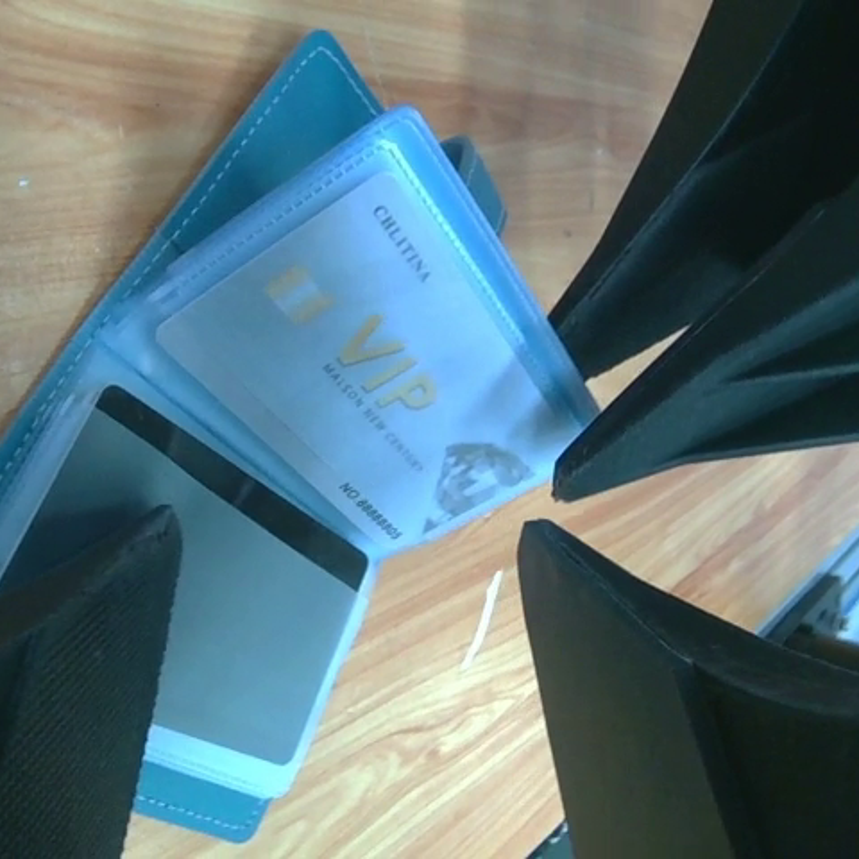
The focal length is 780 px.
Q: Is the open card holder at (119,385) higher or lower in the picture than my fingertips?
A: Higher
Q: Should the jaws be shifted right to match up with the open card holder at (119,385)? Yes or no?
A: No
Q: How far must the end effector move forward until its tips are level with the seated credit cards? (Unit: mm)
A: 27
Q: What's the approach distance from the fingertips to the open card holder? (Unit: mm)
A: 16
